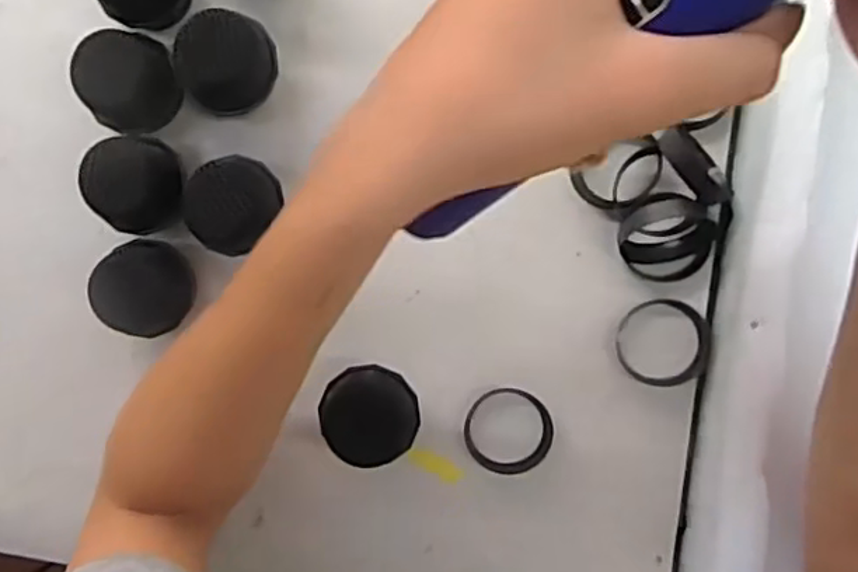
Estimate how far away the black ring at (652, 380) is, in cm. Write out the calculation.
Edge pixels: (614, 342), (711, 342)
Real size ≈ 4.8 cm
Apparent size = 711 − 614 = 97 px
Focal length ≈ 780 px
Depth = focal length × real size ÷ apparent size = 780 × 4.8 ÷ 97 = 38.6 cm
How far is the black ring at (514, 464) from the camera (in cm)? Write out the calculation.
Edge pixels: (462, 431), (554, 431)
Real size ≈ 4.7 cm
Apparent size = 554 − 462 = 92 px
Depth = focal length × real size ÷ apparent size = 780 × 4.7 ÷ 92 = 39.8 cm
